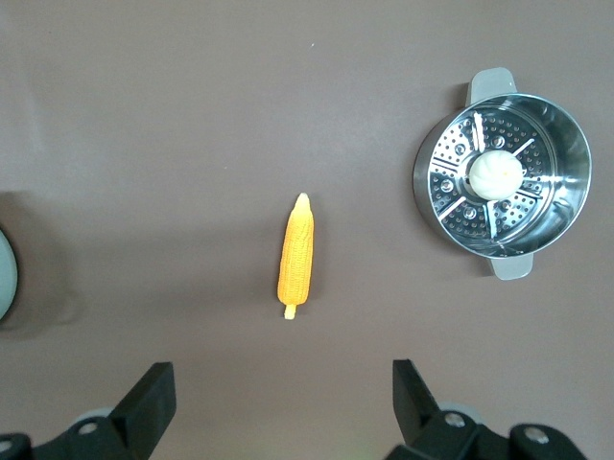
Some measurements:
Find the distance between the surface at (219, 276) and the surface at (350, 335). Use cm.
~24.9 cm
Locate a corn cob and estimate the distance from the camera (cm). (Use "null" if it's out of view.)
(295, 255), 58.3 cm
Where in the image do you see a steamer pot, and how far from the camera (in cm)? (Use "null" if it's out of view.)
(504, 172), 55.9 cm
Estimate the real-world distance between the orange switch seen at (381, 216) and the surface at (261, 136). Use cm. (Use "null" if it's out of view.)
null
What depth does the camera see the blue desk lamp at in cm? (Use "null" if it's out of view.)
null
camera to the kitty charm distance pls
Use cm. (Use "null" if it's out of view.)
null
